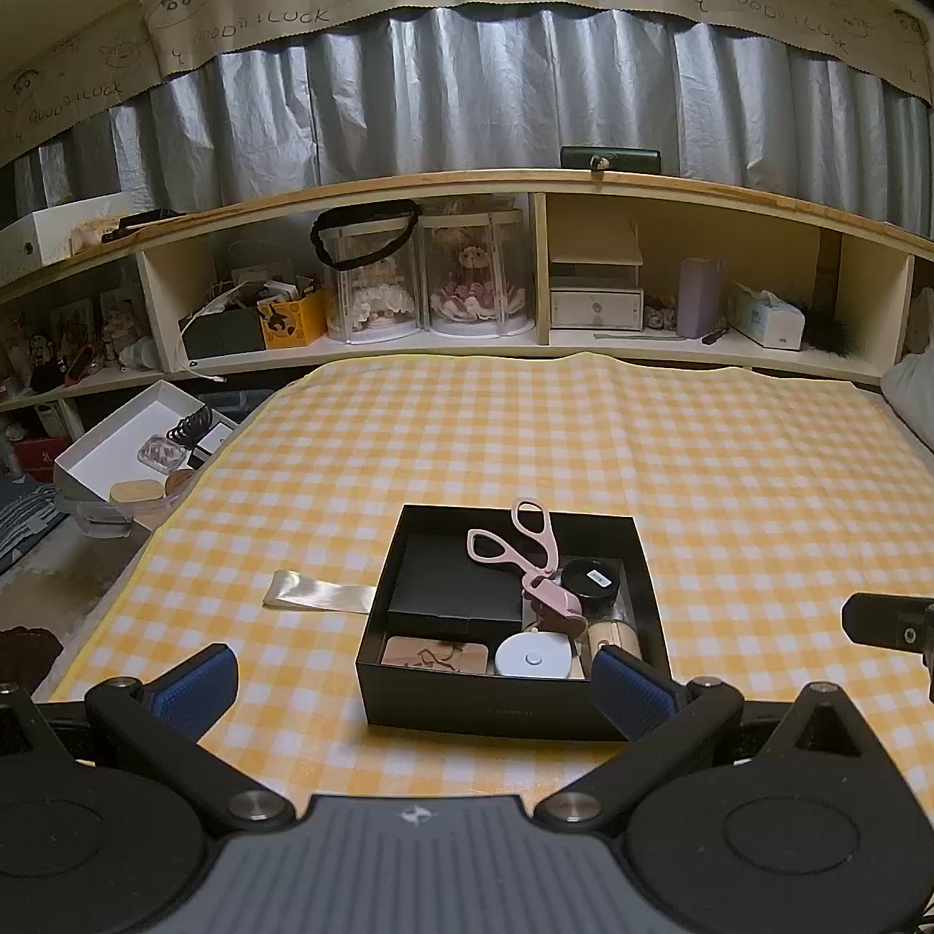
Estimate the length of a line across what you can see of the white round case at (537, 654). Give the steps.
Actual size ≈ 5.2 cm
Edge pixels: (495, 653), (572, 656)
Apparent size = √((572 − 495)² + (656 − 653)²) = 77 px
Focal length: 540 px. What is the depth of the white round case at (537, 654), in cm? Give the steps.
Depth = focal length × actual size / apparent size = 540 × 5.2 / 77 = 36.5 cm
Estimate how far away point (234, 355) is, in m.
0.951
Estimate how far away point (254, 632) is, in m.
0.432
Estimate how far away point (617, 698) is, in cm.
12.1
